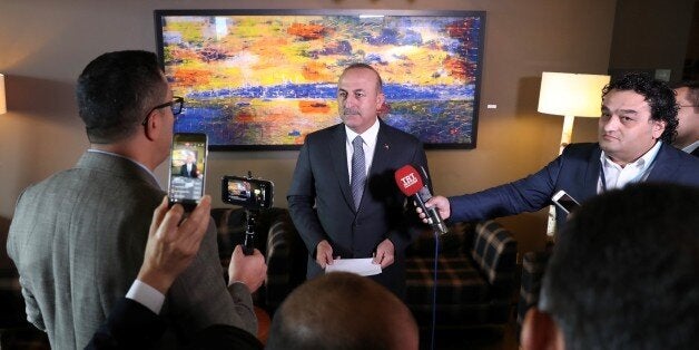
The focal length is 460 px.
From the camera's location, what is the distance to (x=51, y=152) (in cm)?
350

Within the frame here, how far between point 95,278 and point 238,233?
2.52 meters

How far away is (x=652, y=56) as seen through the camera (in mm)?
3320

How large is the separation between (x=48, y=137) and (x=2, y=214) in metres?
0.73

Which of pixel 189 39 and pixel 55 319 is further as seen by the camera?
pixel 189 39

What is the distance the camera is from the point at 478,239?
3.37 metres

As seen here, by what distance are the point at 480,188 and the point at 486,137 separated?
17.2 inches

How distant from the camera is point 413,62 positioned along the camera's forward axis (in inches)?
139

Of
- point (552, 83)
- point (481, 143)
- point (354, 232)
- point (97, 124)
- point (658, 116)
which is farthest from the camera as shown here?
point (481, 143)

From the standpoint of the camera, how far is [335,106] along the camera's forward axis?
3.55 m

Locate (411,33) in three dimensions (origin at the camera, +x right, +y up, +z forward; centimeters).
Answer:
(47, 107, 348)

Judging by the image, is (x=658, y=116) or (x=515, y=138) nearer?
(x=658, y=116)

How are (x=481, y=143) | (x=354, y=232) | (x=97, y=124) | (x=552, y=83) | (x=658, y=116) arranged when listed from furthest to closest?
1. (x=481, y=143)
2. (x=552, y=83)
3. (x=354, y=232)
4. (x=658, y=116)
5. (x=97, y=124)

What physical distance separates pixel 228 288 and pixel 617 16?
3.80 metres

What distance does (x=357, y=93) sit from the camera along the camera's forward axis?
2037 millimetres

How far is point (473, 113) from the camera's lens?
3652 millimetres

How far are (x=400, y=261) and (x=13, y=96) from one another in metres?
3.16

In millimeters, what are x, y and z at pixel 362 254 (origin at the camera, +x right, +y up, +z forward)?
(57, -354, 2033)

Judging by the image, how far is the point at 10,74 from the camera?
3.35 meters

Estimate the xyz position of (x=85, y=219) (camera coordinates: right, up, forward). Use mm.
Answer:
(-521, -87, 902)

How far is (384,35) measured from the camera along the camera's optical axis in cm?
346

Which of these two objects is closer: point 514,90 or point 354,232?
point 354,232

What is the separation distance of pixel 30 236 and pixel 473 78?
3.23 metres
